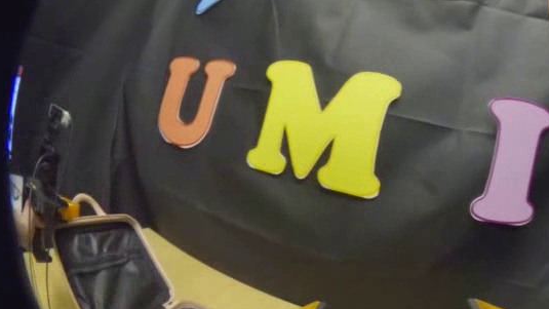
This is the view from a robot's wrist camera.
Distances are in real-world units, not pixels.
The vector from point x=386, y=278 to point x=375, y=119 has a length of 454 mm.
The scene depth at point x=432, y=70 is 725 mm.
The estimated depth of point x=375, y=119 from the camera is 779 mm.
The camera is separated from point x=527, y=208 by 599 mm.
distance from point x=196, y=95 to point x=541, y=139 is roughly 979 mm
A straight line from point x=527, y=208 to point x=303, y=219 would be 560 mm long.
